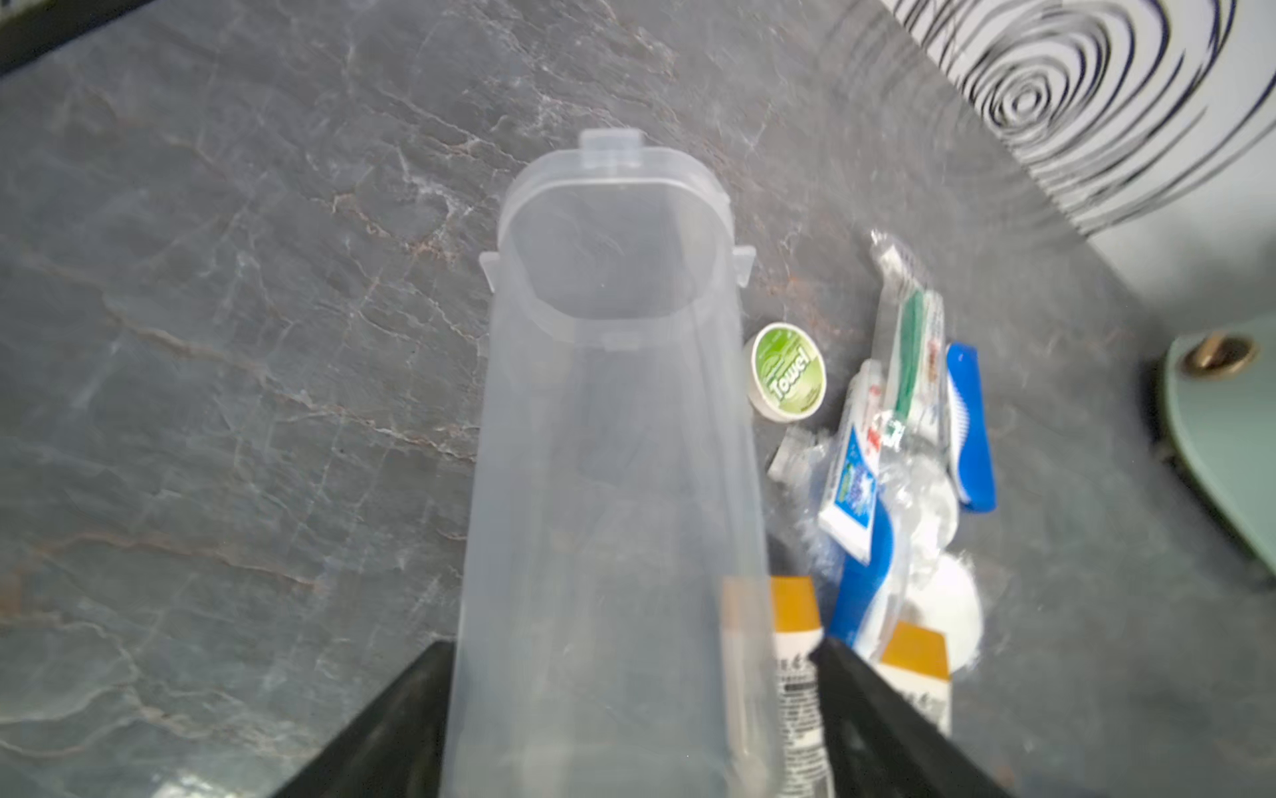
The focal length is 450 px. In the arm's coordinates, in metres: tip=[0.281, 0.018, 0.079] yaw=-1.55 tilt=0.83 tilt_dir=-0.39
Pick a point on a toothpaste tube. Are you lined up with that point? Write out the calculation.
Toothpaste tube: at (852, 483)
Spot straight below the gripper: (551, 608)
Offset right in the picture ≈ 0.127 m
Offset up in the picture ≈ 0.044 m
Picture right, in the arm's axes = (cos(yaw), sin(yaw)) = (cos(-1.55), sin(-1.55)) = (0.021, -1.000)
Picture up, in the arm's axes = (-sin(yaw), cos(yaw)) = (1.000, 0.021)
Move = offset right * picture right + offset up * picture up = 0.127 * (0.021, -1.000) + 0.044 * (1.000, 0.021) = (0.047, -0.126) m
Target = tip + move = (0.281, 0.018) + (0.047, -0.126) = (0.328, -0.108) m
Distance to move = sqrt(0.047^2 + (-0.126)^2) = 0.134 m
Lined up (within 0.02 m)? 0.134 >= 0.02, so no
